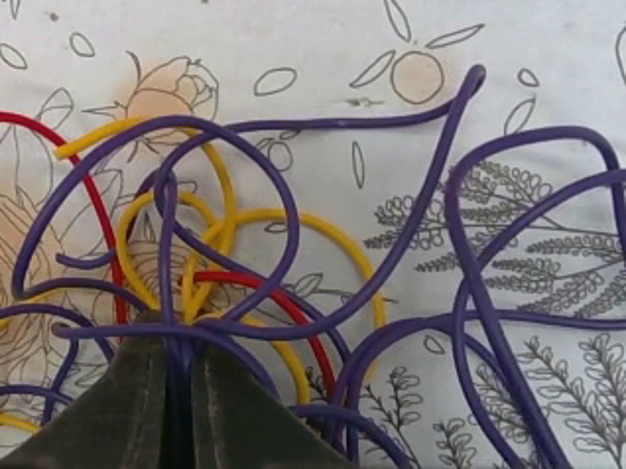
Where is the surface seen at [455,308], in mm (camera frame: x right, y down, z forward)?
(25, 13, 145)

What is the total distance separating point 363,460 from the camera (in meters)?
0.15

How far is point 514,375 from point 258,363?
4.6 centimetres

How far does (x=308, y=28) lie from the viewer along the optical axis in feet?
0.47

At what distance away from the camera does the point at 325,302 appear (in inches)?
5.84

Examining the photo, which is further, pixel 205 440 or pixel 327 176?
pixel 327 176

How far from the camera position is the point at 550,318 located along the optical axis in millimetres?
144

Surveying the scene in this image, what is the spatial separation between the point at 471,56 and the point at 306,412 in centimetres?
7.1

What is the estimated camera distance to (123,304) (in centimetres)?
15.2

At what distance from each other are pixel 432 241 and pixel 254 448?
0.07 metres

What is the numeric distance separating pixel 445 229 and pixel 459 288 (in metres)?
0.01

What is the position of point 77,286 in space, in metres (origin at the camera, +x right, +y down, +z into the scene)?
(-0.048, 0.011, 0.152)

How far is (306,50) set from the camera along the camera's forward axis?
144mm

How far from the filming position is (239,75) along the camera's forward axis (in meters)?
0.15

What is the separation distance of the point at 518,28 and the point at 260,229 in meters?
0.06

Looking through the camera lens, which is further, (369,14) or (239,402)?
(369,14)

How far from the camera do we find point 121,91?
0.488ft

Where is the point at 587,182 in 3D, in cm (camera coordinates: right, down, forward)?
(4.6, -0.9, 14.0)

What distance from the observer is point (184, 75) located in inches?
5.79

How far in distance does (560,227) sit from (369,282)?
34 mm

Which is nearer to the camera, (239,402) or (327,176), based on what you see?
(239,402)
